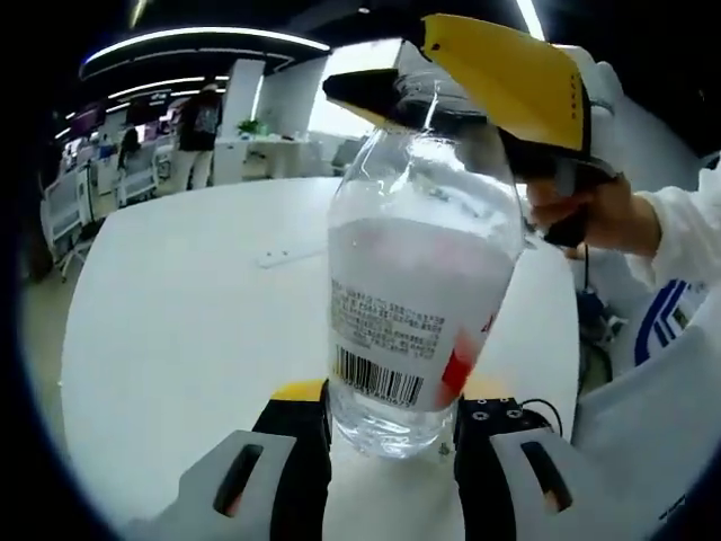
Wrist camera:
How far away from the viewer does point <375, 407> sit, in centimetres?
Estimated at 7.8 centimetres.

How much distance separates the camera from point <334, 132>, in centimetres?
Roughly 339.7 centimetres from the viewpoint.

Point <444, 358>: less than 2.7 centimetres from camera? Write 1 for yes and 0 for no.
0

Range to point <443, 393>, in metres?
It's about 0.071 metres away.

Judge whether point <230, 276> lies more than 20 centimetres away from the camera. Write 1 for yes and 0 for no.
1

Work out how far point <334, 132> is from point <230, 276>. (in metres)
Somewhere around 3.942 metres.

